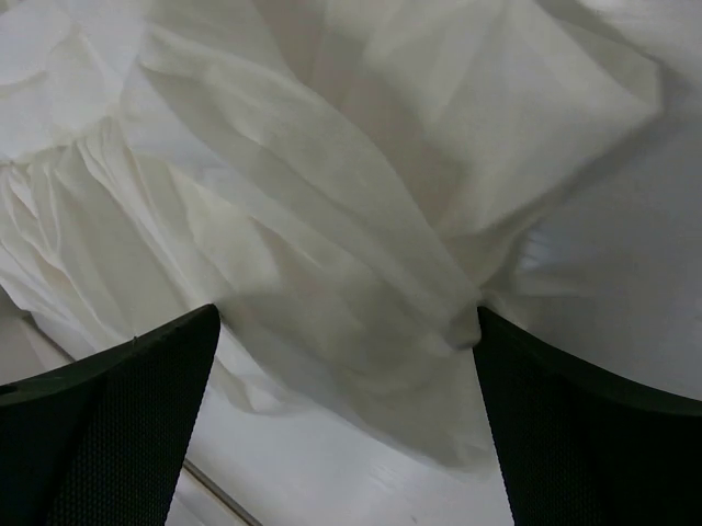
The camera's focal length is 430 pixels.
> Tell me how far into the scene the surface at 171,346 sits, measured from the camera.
Roughly 4.5in
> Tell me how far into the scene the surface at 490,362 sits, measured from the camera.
Roughly 5.1in
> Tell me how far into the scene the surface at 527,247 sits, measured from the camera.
Roughly 5.0in
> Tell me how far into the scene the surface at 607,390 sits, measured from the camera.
Roughly 3.1in
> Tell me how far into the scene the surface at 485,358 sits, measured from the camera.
Roughly 5.4in
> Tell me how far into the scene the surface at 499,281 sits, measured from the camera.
Roughly 5.4in
